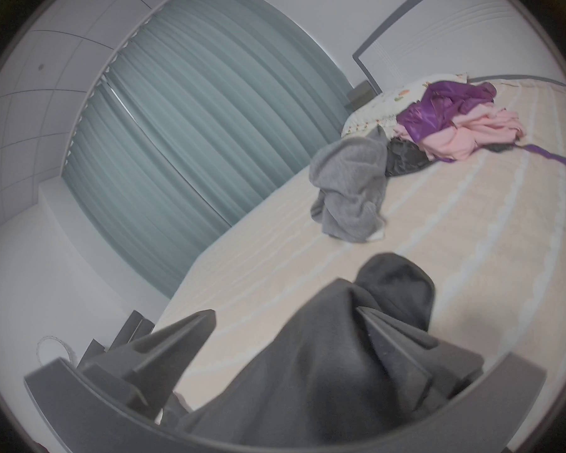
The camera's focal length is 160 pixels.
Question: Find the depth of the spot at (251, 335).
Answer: Approx. 22.8 centimeters.

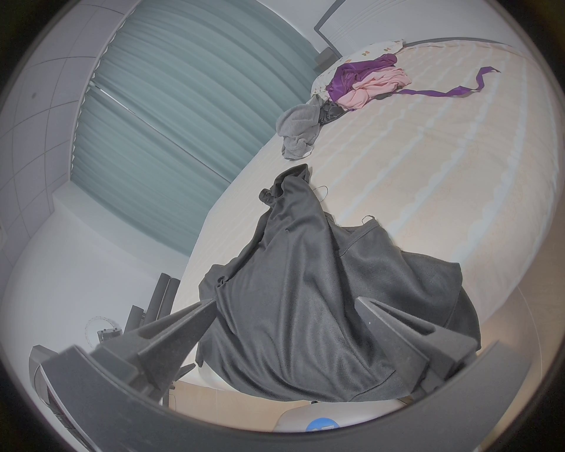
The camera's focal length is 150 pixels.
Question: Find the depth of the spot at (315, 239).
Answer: Approx. 22.5 centimeters.

